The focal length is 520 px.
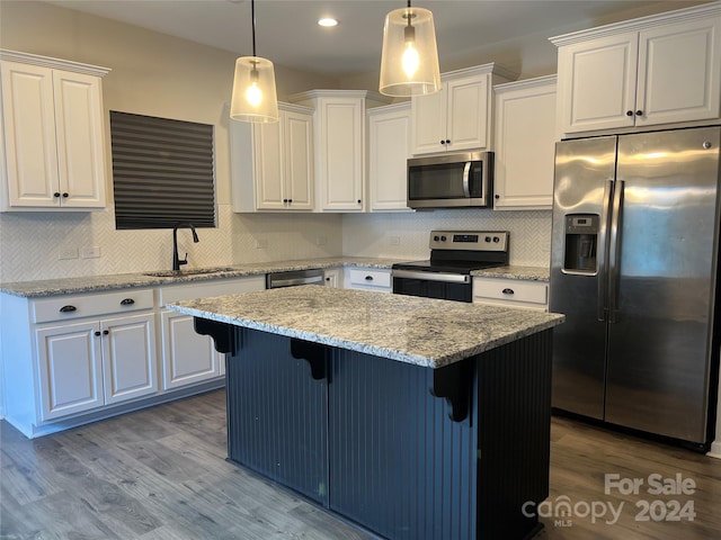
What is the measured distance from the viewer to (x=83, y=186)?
3332 millimetres

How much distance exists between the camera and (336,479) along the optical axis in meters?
2.24

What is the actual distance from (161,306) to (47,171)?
1084 millimetres

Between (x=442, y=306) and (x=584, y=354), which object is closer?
(x=442, y=306)

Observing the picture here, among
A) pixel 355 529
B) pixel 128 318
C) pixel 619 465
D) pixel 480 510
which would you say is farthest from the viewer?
pixel 128 318

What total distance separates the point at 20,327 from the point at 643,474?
357cm

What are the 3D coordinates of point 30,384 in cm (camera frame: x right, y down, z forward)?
(-194, 67, 304)

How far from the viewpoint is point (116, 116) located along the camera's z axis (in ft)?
12.4

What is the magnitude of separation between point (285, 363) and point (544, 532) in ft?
4.31

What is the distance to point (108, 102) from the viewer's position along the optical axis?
12.1ft

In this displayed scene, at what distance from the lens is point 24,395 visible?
3141 mm

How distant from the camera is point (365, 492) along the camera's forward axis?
6.96 feet

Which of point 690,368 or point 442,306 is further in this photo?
point 690,368

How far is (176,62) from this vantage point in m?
4.07

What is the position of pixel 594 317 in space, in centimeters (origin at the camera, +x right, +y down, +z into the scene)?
(142, 29, 314)

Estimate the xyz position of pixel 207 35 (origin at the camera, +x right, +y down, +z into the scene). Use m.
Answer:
(-1.19, -1.82, 4.01)

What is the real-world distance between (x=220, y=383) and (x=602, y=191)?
3043 millimetres

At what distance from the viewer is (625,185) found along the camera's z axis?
2963 millimetres

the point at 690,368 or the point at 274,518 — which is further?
the point at 690,368

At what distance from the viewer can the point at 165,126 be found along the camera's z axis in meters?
4.06

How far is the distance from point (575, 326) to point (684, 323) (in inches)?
23.1

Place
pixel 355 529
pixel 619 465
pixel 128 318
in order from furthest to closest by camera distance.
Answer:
pixel 128 318, pixel 619 465, pixel 355 529

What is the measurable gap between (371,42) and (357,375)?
10.1 feet
